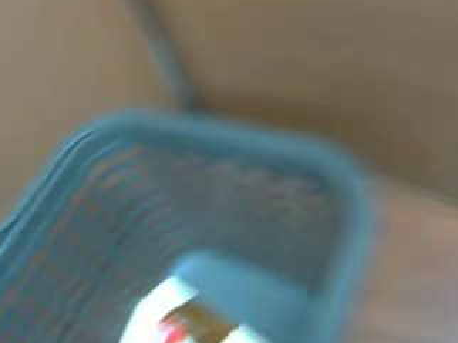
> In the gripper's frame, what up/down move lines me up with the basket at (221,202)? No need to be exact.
21 centimeters down.
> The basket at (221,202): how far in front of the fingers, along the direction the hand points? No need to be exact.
Approx. 33 centimeters.
